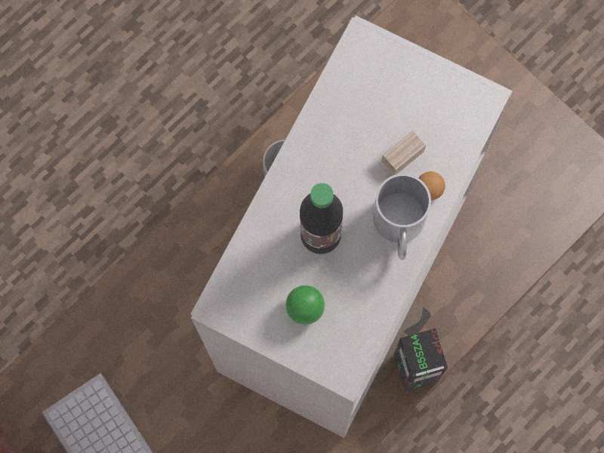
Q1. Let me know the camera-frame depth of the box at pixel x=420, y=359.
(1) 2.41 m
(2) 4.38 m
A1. 1

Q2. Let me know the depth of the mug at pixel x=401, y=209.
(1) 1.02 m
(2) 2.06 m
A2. 2

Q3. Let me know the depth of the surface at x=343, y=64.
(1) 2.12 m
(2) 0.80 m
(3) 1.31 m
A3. 1

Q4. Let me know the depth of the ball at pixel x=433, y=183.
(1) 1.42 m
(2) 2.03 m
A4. 2

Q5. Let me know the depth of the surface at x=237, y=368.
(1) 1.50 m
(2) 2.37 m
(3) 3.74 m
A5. 2

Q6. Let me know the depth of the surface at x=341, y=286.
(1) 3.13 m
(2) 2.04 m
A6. 2

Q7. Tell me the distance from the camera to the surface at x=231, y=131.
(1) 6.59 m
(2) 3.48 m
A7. 2

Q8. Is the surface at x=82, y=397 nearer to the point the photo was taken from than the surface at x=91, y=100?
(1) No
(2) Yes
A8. 2

